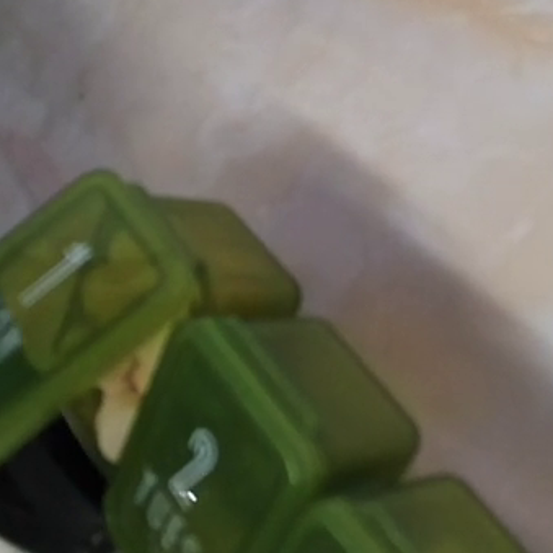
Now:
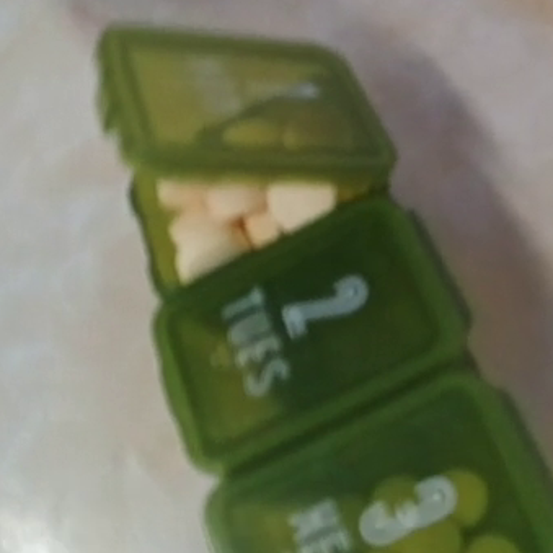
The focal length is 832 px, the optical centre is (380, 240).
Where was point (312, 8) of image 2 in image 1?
[217, 70]
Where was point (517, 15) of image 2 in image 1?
[419, 13]
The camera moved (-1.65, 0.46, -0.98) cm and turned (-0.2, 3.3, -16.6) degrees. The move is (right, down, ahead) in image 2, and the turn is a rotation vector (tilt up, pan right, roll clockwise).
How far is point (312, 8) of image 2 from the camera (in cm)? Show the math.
Same point in image 1: (217, 70)
Lens distortion: small
Without the rotation = (217, 70) rotated by (0.2, -3.3, 16.6) degrees = (224, 18)
Shift in x = 224 - 312 = -88 px
Pixels from centre = 224 - 380 = -156 px
Depth = (focal length * move right - pixels from centre * move ahead) / shift = (832 * (-1.65) - (-156) * (-0.98)) / (-88) = (-1372.8 - 152.88) / (-88) = -1525.68 / (-88) = 17.3 cm
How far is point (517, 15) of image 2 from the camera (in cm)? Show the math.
Same point in image 1: (419, 13)
Lens distortion: small
Without the rotation = (419, 13) rotated by (0.2, -3.3, 16.6) degrees = (435, 24)
Shift in x = 435 - 517 = -82 px
Pixels from centre = 435 - 380 = 55 px
Depth = (focal length * move right - pixels from centre * move ahead) / shift = (832 * (-1.65) - 55 * (-0.98)) / (-82) = (-1372.8 - (-53.9)) / (-82) = -1318.9 / (-82) = 16.1 cm
